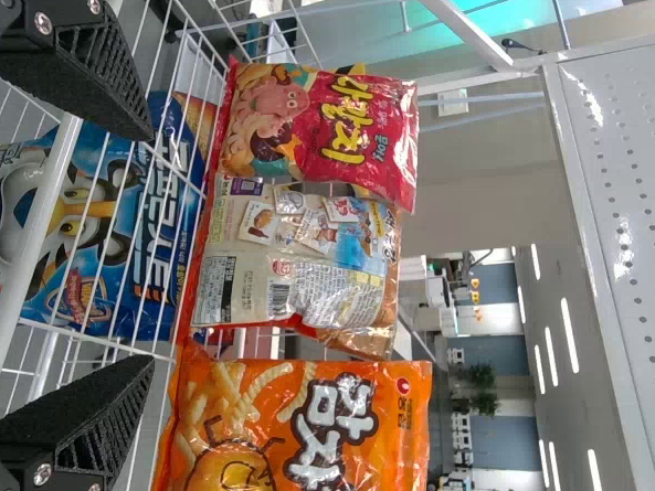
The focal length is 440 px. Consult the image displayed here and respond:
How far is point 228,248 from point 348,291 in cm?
11.3

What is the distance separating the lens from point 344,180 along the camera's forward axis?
1.415 ft

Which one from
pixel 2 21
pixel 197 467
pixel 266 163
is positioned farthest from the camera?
pixel 266 163

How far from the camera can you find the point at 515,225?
204.9 centimetres

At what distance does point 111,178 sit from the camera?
0.443 metres

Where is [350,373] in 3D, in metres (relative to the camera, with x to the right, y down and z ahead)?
(0.020, 0.110, 0.371)

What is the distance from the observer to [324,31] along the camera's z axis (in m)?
2.095

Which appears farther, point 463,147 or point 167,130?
point 463,147

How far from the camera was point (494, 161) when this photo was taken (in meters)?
1.656

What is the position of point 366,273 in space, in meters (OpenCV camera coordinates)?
(0.035, 0.025, 0.397)

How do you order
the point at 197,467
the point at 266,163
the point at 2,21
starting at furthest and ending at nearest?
the point at 266,163 → the point at 197,467 → the point at 2,21

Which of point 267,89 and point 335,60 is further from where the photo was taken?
point 335,60

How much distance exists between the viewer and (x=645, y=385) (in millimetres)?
328

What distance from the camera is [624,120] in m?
0.424

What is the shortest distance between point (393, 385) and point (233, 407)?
136mm

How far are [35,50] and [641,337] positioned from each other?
416mm

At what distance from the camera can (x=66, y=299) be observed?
410 mm

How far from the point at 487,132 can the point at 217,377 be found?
1607 mm

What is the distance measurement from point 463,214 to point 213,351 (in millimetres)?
1682

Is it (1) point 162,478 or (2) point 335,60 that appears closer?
(1) point 162,478

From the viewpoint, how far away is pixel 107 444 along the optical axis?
122 mm

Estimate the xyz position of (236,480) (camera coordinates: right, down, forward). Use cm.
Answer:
(-6.7, 17.5, 32.0)

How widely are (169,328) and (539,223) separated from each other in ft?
6.466
